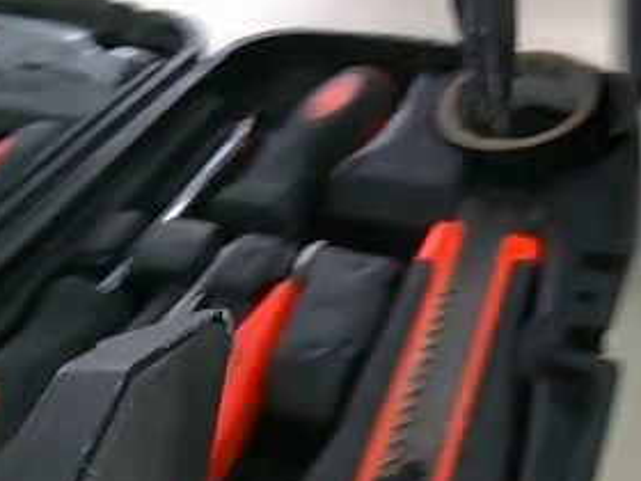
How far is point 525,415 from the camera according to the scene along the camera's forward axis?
174 millimetres

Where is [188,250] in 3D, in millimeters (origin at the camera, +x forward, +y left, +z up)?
(225, 31, -3)

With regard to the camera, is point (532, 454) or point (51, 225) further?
point (51, 225)

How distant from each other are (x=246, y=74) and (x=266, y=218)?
3.55 inches

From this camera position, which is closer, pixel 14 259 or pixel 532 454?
pixel 532 454

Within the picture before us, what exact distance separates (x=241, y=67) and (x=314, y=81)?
0.079 ft

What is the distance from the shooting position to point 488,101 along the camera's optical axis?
263mm

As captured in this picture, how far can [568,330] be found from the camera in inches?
7.33

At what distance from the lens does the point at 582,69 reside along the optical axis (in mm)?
276

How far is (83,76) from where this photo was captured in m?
0.302

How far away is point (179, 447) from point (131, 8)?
0.278 meters

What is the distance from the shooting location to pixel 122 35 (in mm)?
338

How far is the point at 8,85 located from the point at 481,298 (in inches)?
6.87

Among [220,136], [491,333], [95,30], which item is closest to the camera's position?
[491,333]

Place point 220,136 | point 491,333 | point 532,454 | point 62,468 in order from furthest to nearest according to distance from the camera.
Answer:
1. point 220,136
2. point 491,333
3. point 532,454
4. point 62,468

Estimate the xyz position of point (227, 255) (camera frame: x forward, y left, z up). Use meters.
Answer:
(0.223, 0.022, -0.004)

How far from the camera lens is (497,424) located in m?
0.174

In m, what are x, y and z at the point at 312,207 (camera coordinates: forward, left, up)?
(0.246, 0.002, 0.009)

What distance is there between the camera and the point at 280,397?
0.190 meters

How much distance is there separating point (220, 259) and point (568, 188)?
3.68 inches

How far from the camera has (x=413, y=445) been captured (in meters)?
0.173

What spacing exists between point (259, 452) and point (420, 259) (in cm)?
6.2

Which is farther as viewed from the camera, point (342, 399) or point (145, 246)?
point (145, 246)
